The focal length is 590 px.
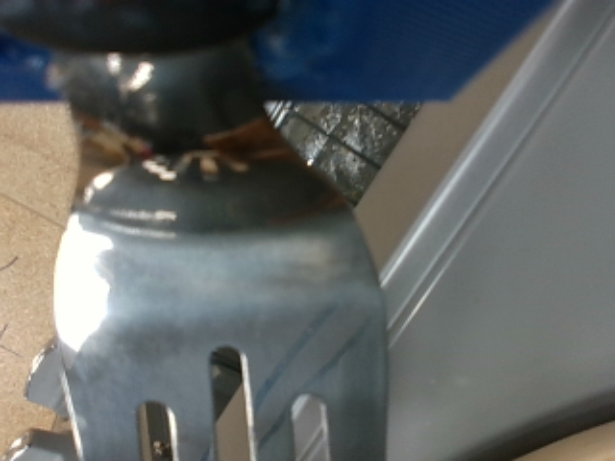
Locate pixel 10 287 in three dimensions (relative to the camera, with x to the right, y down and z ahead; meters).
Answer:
(-0.192, 0.037, 0.371)

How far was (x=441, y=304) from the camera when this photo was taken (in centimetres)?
13.3

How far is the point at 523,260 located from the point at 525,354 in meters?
0.02

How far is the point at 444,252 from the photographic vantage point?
130 millimetres

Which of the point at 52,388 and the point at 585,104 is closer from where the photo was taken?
the point at 585,104

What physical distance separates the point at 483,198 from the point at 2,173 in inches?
12.34

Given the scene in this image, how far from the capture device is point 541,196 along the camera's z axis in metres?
0.13

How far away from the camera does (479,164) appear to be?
126 mm

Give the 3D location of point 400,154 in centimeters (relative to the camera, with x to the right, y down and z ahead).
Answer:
(1.9, -1.7, 13.4)

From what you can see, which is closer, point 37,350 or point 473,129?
point 473,129

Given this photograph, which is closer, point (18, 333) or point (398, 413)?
point (398, 413)

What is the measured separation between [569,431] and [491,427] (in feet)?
0.07

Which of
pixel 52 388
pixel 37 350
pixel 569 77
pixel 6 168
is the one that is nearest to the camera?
pixel 569 77

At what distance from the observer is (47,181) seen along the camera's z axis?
35.3 cm

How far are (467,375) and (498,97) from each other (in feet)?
0.21

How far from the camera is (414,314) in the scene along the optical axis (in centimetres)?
13.3

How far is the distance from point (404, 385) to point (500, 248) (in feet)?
0.13

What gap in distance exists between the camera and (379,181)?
0.14 metres

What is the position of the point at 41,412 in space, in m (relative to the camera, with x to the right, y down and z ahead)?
(-0.187, 0.125, 0.401)

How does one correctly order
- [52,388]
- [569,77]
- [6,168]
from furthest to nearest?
[6,168], [52,388], [569,77]

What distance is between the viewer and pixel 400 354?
13.5cm

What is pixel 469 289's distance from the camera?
0.437ft

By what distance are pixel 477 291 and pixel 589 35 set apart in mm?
58
